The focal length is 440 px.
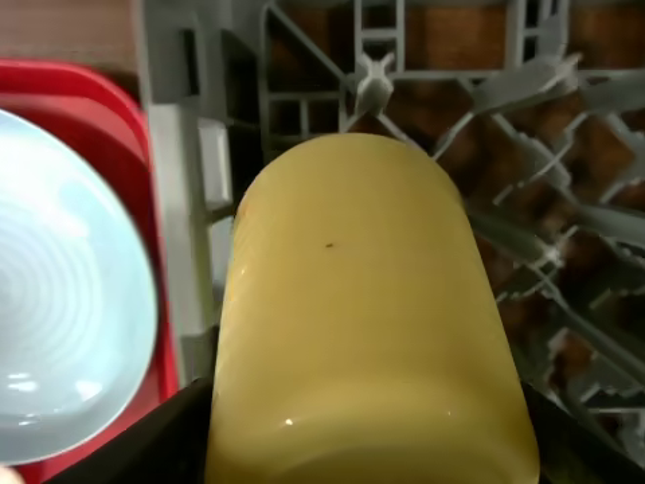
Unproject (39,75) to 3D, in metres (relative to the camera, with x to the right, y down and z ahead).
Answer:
(-0.128, -0.076, 0.208)

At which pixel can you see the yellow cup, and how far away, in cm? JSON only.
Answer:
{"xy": [363, 309], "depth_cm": 7.3}

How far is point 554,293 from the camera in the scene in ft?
0.656

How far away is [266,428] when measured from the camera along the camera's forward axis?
0.066 m

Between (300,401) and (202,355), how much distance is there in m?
0.076

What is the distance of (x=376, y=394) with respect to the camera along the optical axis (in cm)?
6.3

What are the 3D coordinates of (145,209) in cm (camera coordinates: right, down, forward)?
(-8.6, -1.6, 22.2)

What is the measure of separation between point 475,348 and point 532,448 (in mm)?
19

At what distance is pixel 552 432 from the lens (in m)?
0.067

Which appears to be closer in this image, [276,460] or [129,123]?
[276,460]

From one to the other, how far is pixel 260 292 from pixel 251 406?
2.3cm

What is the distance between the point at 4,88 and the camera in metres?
0.215

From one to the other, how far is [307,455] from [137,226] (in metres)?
0.169

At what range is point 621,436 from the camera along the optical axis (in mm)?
221

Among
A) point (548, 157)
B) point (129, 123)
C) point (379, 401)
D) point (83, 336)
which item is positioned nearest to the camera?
point (379, 401)

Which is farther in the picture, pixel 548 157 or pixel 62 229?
pixel 62 229

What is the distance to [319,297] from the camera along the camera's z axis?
0.077m

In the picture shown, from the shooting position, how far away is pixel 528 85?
5.22 inches
